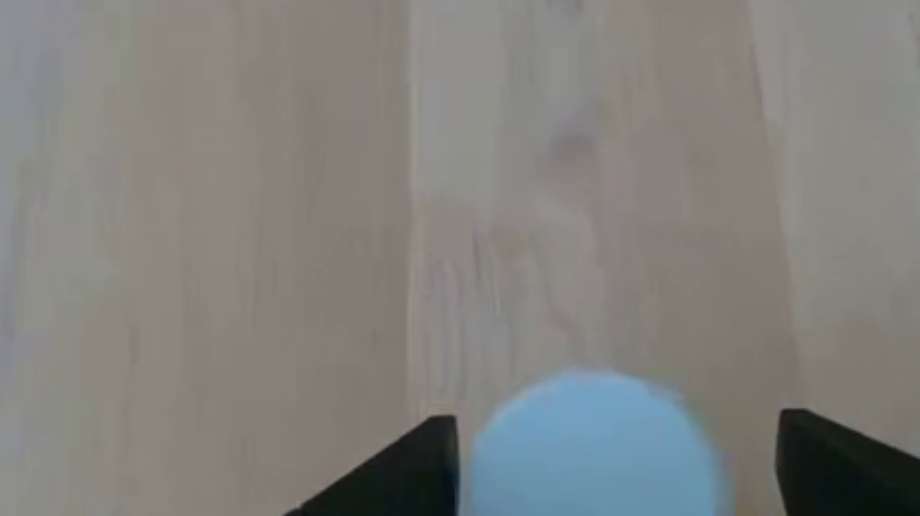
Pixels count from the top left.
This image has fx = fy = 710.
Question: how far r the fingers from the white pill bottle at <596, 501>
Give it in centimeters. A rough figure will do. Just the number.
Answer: 2

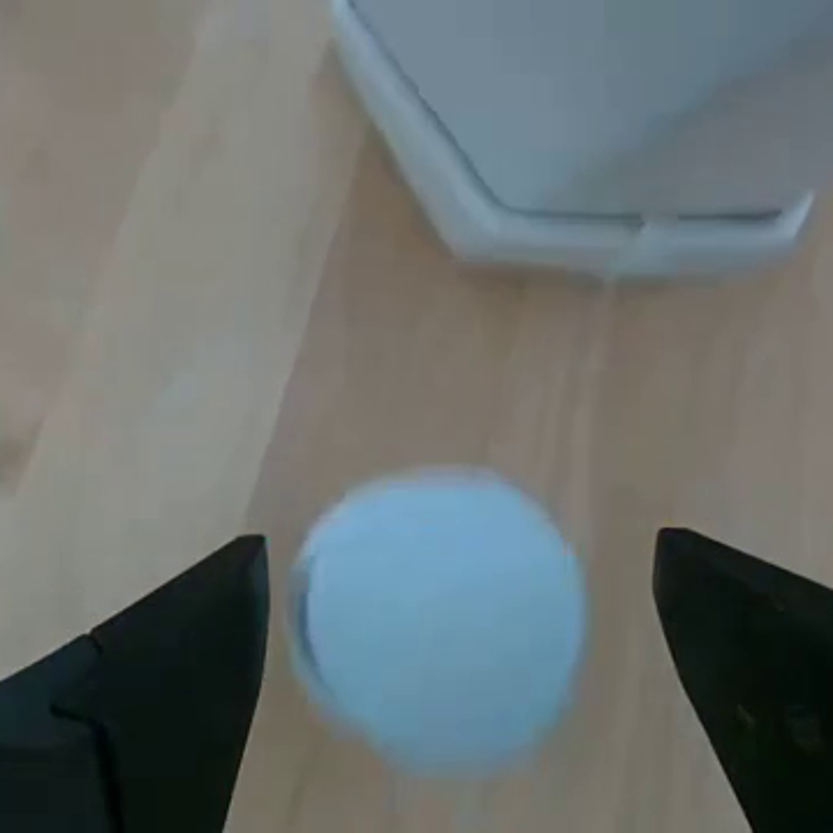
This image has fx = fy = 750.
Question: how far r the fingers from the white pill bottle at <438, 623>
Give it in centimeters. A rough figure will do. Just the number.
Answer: 2

